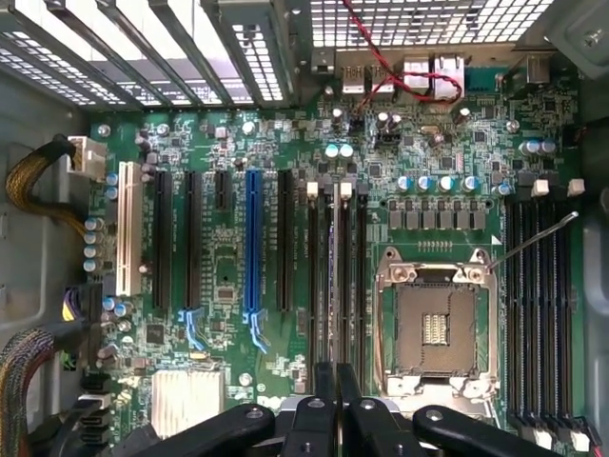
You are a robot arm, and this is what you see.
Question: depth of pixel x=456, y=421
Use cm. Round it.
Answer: That's 9 cm.

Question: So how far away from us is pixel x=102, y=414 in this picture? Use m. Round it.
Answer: 0.24 m or so.

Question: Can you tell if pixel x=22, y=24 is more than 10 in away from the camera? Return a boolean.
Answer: false

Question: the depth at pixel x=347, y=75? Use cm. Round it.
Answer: I'd say 23 cm.

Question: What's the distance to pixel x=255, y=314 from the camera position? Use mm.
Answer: The camera is 231 mm from pixel x=255, y=314.

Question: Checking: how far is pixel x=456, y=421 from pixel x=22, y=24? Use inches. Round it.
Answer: Estimated: 8 in.

